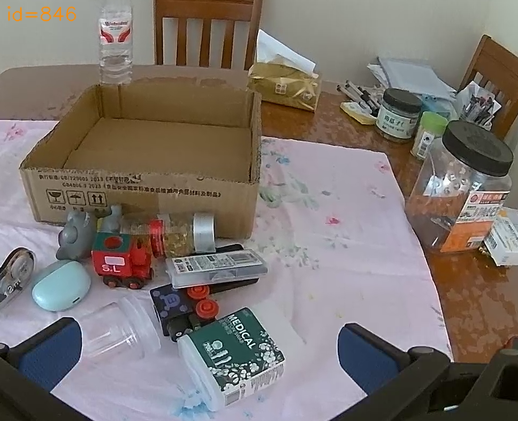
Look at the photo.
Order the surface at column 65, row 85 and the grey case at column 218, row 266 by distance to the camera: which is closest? the grey case at column 218, row 266
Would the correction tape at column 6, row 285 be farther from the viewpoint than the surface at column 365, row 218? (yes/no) no
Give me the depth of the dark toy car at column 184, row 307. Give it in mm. 325 mm
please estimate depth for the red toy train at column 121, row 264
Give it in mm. 340 mm
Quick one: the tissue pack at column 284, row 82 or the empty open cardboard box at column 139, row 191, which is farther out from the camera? the tissue pack
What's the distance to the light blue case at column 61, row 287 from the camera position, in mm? 328 mm
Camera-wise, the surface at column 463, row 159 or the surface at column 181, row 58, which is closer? the surface at column 463, row 159
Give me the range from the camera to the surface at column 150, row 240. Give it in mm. 367 mm
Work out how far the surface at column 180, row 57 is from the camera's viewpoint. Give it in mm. 1367 mm
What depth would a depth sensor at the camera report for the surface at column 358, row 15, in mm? 1361 mm
